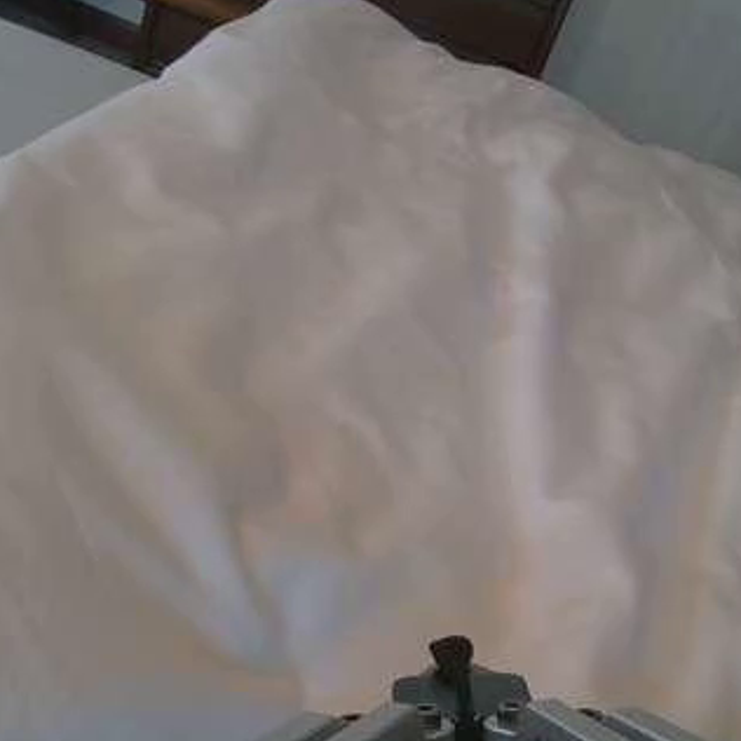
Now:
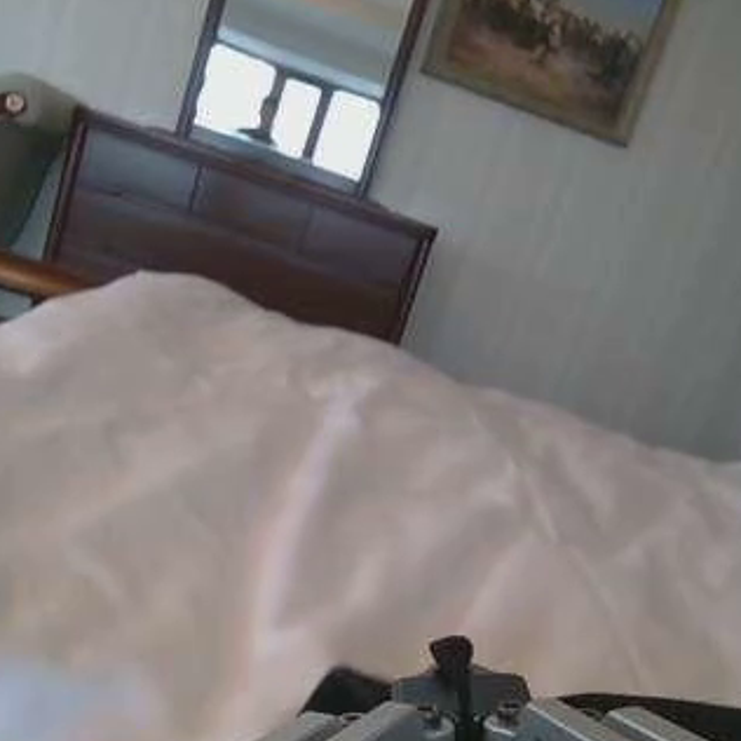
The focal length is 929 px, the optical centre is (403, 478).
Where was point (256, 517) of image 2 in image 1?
[490, 340]
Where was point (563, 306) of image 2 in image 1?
[728, 39]
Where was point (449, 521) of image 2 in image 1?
[675, 344]
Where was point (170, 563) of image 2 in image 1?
[422, 406]
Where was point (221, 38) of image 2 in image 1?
out of view
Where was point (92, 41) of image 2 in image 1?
out of view
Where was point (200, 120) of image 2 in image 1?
out of view
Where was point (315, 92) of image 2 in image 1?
out of view
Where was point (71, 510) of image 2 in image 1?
[314, 335]
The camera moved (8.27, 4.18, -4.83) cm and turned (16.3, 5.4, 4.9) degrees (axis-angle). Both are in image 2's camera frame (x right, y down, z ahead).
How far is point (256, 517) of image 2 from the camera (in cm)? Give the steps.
In image 1: (490, 340)
Lens distortion: small
Without the rotation = (490, 340) rotated by (-16.3, -5.4, -4.9) degrees = (401, 603)
Parallax in x = 401 - 256 = 145 px
Pixels from centre = 401 - 403 = -2 px
Depth = (focal length · move right - pixels from centre · move ahead) / parallax = (929 · 8.27 - (-2) · (-4.83)) / 145 = (7682.83 - 9.66) / 145 = 7673.17 / 145 = 52.9 cm
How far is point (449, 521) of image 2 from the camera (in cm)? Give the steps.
In image 1: (675, 344)
Lens distortion: small
Without the rotation = (675, 344) rotated by (-16.3, -5.4, -4.9) degrees = (580, 591)
Parallax in x = 580 - 449 = 131 px
Pixels from centre = 580 - 403 = 177 px
Depth = (focal length · move right - pixels from centre · move ahead) / parallax = (929 · 8.27 - 177 · (-4.83)) / 131 = (7682.83 - (-854.91)) / 131 = 8537.74 / 131 = 65.2 cm
